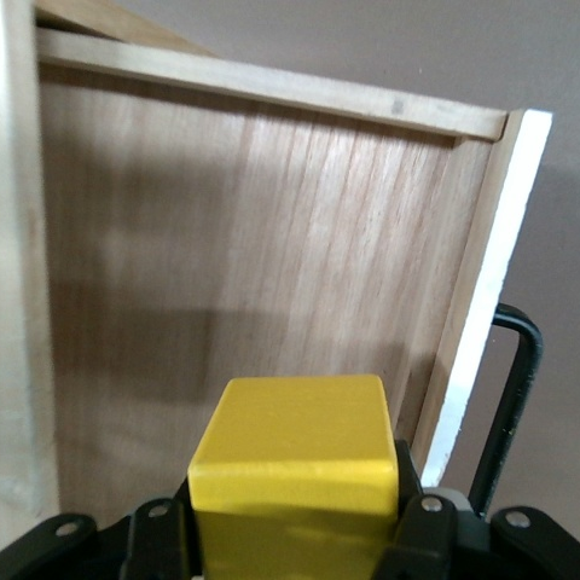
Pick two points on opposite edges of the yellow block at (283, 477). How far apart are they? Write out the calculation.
Real size ≈ 5.0 cm
Edges: (189, 477), (398, 477)
Size in the image = 398 − 189 = 209 px
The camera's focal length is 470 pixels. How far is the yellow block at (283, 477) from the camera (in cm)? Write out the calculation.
Distance = focal length × real size / size in the image = 470 × 5.0 / 209 = 11.2 cm
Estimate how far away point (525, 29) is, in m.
0.30
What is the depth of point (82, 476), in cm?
23.1
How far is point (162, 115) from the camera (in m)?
0.19
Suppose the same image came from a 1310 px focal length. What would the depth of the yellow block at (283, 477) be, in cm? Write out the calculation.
Distance = focal length × real size / size in the image = 1310 × 5.0 / 209 = 31.3 cm
